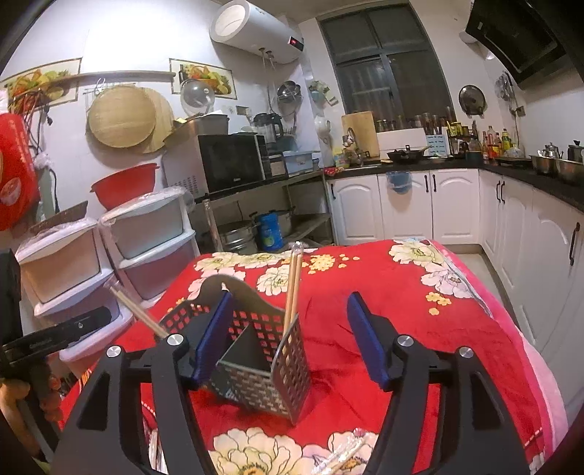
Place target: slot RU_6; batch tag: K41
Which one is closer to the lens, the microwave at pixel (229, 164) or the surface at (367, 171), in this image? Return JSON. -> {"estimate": "microwave at pixel (229, 164)"}
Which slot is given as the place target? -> Slot RU_6
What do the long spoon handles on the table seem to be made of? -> They seem to be made of wood.
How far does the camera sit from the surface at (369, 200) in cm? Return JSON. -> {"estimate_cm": 165.8}
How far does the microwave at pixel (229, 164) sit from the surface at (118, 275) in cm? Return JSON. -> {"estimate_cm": 66.3}
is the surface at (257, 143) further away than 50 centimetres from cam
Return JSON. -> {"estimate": true}
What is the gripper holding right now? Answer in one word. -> Nothing
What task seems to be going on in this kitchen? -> Sorting kitchen utensils
